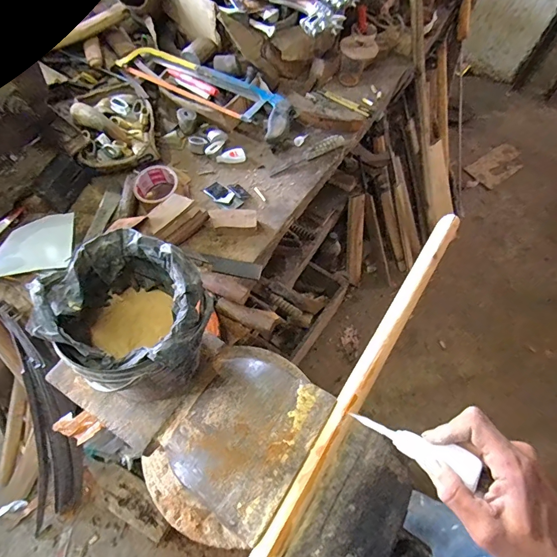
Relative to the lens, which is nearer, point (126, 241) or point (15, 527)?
point (126, 241)

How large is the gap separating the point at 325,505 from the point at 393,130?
4.279 feet

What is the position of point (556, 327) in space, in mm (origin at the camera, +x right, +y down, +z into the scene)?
(1141, 201, 1586)

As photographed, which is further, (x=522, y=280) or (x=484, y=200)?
(x=484, y=200)

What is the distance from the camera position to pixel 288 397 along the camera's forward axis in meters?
0.385

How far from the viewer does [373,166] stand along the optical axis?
1351 millimetres

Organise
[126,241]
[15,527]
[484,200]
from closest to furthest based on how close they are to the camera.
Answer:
1. [126,241]
2. [15,527]
3. [484,200]

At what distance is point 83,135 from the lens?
798 millimetres

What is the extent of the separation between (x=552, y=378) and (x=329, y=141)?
132.5 cm

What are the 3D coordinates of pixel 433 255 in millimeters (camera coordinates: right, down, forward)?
(184, -28, 456)

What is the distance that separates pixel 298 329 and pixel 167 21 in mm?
926

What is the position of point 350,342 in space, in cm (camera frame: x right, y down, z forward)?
(26.7, 23.9, 143.4)

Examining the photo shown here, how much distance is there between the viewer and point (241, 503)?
13.39 inches

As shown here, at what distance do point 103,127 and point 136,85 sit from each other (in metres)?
0.148

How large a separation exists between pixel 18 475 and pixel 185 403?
3.692 feet

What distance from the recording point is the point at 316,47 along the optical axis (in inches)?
37.86

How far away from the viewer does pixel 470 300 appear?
155.0 centimetres

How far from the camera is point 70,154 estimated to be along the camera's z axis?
0.754 metres

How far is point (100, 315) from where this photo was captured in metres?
0.405

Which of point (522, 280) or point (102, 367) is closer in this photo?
point (102, 367)

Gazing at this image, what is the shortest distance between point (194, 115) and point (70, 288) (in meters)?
0.623

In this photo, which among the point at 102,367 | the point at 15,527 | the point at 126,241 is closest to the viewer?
the point at 102,367

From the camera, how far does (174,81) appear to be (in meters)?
0.880
